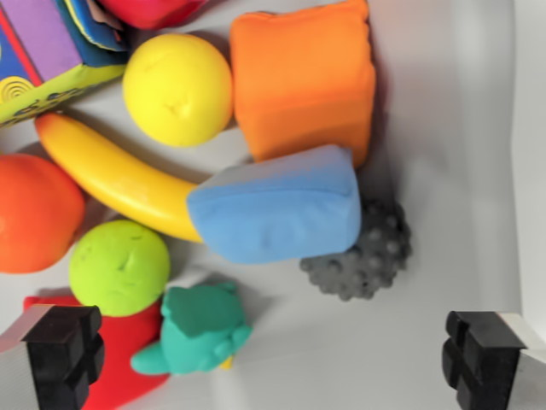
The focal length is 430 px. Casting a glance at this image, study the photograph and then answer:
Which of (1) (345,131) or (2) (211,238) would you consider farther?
(1) (345,131)

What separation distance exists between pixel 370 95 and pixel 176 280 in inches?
7.10

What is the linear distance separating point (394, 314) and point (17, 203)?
0.779ft

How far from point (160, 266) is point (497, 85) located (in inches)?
8.02

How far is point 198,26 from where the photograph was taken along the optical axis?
266mm

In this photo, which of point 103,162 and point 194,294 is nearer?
point 103,162

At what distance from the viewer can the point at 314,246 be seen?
0.212 metres

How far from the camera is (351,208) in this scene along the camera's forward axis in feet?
0.606

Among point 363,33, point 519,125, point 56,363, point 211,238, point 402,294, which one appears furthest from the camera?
point 402,294

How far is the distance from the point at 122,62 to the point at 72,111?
0.053 meters

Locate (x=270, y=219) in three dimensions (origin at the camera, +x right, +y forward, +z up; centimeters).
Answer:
(-0.3, 19.2, -0.6)

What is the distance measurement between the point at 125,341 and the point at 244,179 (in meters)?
0.167

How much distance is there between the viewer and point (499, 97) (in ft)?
0.542

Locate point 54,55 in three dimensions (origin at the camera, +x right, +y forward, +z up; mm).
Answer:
(-99, 203, 66)

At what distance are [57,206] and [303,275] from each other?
159 mm

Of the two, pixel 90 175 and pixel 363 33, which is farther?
pixel 90 175

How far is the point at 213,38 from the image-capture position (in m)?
0.270

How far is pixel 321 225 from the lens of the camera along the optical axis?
0.195m

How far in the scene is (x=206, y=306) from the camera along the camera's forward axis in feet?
0.937

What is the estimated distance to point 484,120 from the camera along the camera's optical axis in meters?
0.168

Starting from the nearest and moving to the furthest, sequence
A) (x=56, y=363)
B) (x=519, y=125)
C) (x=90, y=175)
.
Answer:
(x=56, y=363), (x=519, y=125), (x=90, y=175)

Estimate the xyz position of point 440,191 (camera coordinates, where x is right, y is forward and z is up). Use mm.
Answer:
(74, 206, 6)

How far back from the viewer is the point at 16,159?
0.254 metres
